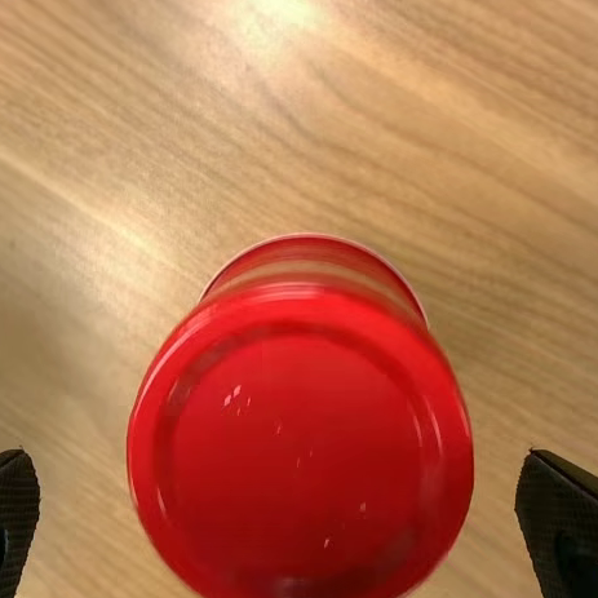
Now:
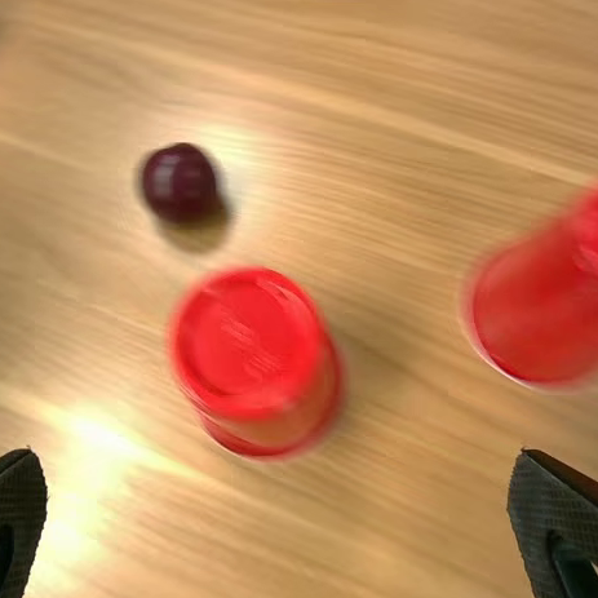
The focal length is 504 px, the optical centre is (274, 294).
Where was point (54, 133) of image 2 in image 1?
[105, 168]
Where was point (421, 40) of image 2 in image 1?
out of view
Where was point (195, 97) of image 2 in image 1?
[377, 145]
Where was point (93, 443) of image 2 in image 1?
out of view
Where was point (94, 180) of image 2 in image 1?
[173, 284]
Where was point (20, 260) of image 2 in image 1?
[42, 406]
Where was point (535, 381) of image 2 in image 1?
out of view
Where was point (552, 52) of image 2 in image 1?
out of view
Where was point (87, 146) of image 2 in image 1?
[163, 210]
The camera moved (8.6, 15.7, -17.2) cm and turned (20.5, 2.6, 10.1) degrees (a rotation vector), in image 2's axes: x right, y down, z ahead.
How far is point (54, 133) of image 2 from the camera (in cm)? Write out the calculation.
Match in image 1: (105, 168)
Lens distortion: small
Corrected for the turn = (105, 168) rotated by (-20.5, -2.6, -10.1) degrees = (78, 383)
Disparity in y = 383 - 133 = 250 px
Pixels from centre = 383 - 294 = 89 px
Depth = (focal length · move down - pixels from centre · move ahead) / disparity = (504 · 15.7 - 89 · (-17.2)) / 250 = (7912.8 - (-1530.8)) / 250 = 9443.6 / 250 = 37.8 cm
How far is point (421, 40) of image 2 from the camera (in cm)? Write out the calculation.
Match in image 1: out of view, so can't triangulate
Depth ≈ 37.9 cm
